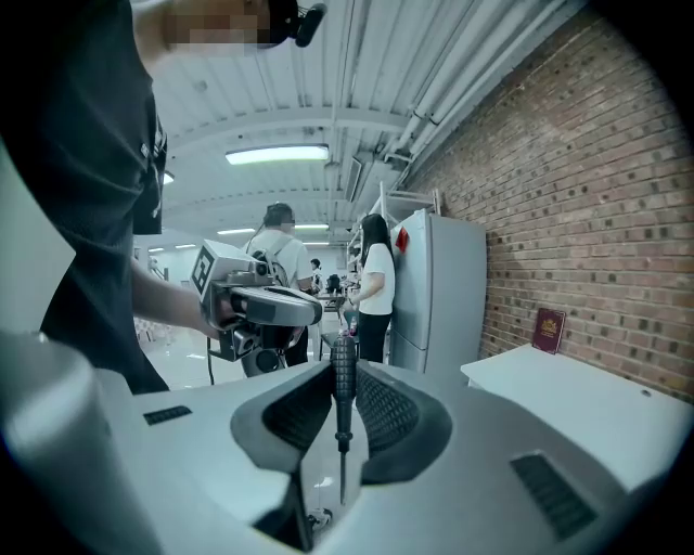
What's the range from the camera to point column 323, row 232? 3841mm
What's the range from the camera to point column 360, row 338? 1191mm
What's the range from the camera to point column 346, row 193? 2643mm
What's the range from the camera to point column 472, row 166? 954mm
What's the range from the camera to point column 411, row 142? 1404mm
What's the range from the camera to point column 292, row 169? 2174mm
